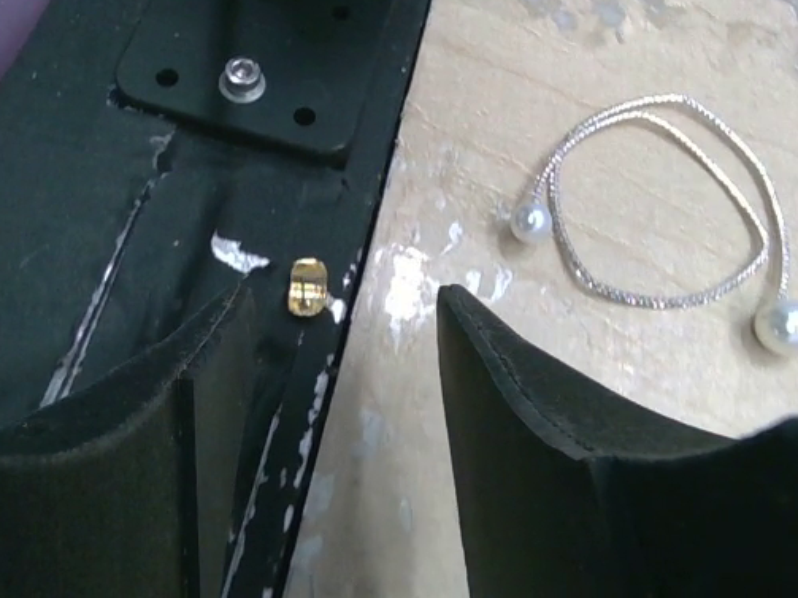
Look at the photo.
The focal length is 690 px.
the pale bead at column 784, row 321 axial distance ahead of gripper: 1.4cm
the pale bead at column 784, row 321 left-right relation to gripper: Right
